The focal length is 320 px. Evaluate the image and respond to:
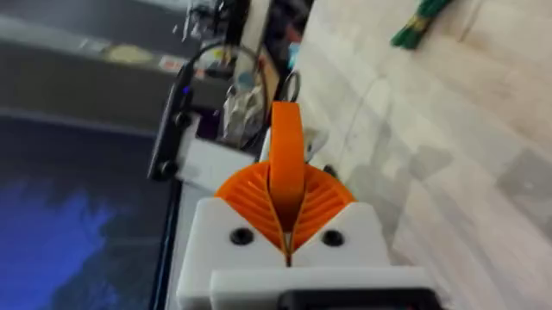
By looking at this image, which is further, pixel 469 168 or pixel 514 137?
pixel 469 168

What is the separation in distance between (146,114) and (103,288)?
169.1 cm

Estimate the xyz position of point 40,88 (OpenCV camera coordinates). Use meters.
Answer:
(-2.173, -0.565, 2.856)

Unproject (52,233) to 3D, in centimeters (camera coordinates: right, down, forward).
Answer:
(-163.7, 60.2, 226.6)

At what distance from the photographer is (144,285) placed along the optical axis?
2.208 metres

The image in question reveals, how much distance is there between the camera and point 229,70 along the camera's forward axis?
3513 mm

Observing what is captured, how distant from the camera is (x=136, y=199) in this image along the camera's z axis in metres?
2.715

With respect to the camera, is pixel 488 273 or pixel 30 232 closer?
pixel 488 273

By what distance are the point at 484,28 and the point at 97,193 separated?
293.1 centimetres

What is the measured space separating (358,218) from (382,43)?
43.0cm

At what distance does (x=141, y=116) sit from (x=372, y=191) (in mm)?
3156

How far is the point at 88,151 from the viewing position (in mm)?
2947

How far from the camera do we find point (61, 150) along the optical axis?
9.351ft

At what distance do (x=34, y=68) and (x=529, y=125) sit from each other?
3.648 metres

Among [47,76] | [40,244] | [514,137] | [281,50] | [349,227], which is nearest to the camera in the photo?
[349,227]

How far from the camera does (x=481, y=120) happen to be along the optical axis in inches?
12.38

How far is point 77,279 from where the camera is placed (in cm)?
209.9

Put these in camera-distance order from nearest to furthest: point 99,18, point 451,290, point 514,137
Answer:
1. point 514,137
2. point 451,290
3. point 99,18

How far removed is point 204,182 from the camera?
1.260 feet

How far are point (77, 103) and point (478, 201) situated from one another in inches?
136.70

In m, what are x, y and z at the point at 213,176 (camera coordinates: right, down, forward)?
(-0.080, 0.031, 0.382)

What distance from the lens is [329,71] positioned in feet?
2.240

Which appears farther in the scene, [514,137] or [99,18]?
[99,18]
